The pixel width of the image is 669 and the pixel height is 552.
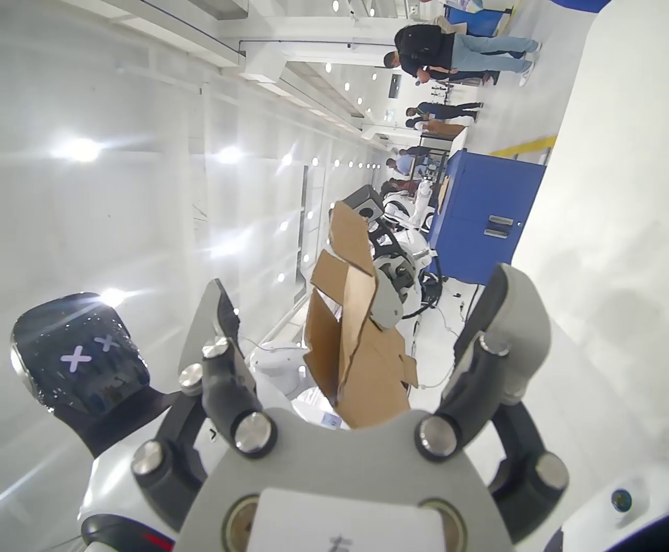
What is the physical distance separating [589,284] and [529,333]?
43.7 centimetres

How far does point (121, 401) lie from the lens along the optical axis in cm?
38.7

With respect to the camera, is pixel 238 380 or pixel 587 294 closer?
pixel 238 380

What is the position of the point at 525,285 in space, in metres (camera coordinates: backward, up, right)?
(-0.084, -0.007, 0.062)

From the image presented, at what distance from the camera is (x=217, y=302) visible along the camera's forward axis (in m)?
0.100

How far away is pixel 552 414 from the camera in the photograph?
1.174 ft

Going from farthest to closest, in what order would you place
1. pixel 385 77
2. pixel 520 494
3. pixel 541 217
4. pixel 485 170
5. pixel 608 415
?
1. pixel 385 77
2. pixel 485 170
3. pixel 541 217
4. pixel 608 415
5. pixel 520 494

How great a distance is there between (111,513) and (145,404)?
0.557 feet

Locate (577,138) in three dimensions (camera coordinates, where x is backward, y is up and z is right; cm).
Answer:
(-49.0, 26.1, 48.6)

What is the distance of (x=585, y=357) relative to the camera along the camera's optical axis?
33.9cm

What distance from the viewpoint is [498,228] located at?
46.68 inches

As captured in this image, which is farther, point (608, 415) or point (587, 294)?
point (587, 294)

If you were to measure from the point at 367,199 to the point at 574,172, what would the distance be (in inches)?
18.85

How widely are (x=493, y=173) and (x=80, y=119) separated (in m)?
3.487

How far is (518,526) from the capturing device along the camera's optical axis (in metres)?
0.054

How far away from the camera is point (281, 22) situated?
3.251 m

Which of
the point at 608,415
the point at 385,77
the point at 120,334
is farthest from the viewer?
the point at 385,77

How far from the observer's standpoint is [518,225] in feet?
3.793

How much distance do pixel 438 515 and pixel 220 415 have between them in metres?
0.054

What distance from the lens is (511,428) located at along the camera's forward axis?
71 mm

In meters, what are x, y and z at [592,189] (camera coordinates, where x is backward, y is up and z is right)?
(-0.414, 0.131, 0.434)

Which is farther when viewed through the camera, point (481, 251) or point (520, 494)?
point (481, 251)

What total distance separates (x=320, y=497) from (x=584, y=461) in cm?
42.7
